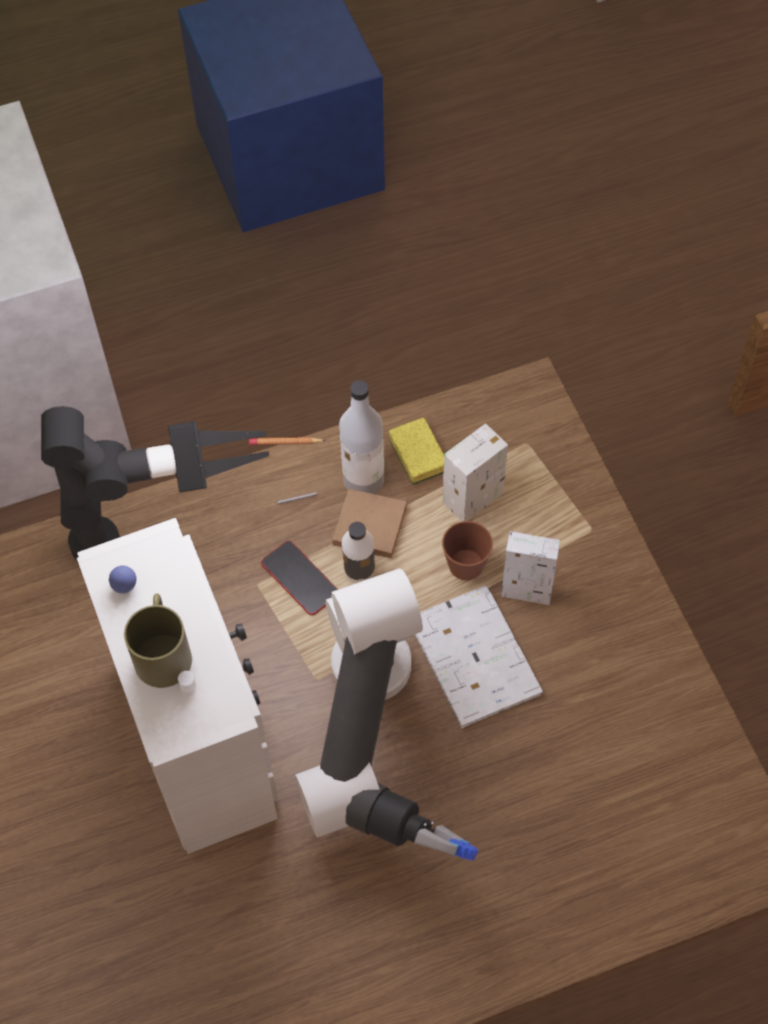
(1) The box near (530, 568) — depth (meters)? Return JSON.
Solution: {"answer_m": 2.75}
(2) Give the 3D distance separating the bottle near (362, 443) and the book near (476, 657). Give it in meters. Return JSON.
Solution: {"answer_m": 0.42}
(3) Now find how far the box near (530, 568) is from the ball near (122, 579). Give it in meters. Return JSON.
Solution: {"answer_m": 0.73}
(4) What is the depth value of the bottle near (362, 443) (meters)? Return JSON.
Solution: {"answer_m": 2.81}
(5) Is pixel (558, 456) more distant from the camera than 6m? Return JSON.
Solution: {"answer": false}
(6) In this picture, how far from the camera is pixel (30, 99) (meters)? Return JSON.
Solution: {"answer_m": 4.65}
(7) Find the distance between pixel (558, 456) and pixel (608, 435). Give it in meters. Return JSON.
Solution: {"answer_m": 1.09}
